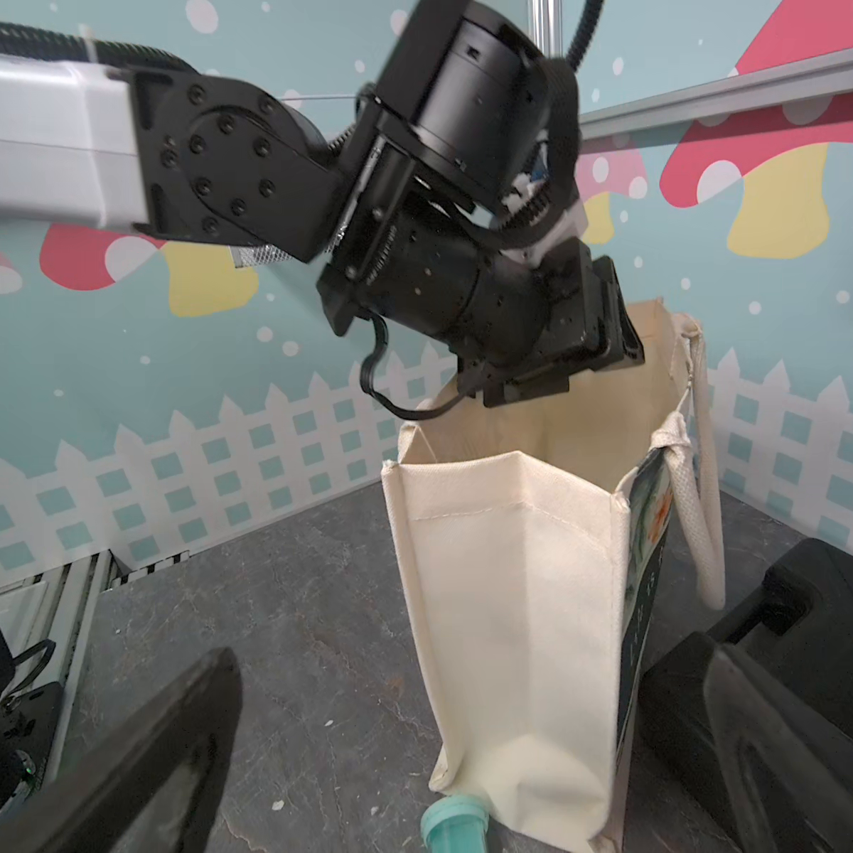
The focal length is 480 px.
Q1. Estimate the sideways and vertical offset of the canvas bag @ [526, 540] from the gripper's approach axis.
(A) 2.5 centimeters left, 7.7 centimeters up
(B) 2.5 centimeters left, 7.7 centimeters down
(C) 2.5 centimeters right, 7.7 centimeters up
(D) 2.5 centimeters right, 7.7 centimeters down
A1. D

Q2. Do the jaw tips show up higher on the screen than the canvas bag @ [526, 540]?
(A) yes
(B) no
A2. B

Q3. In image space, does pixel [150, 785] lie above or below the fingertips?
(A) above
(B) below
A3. B

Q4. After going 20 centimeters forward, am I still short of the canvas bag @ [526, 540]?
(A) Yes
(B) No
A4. B

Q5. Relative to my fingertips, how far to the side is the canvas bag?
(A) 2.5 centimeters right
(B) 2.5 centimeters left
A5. A

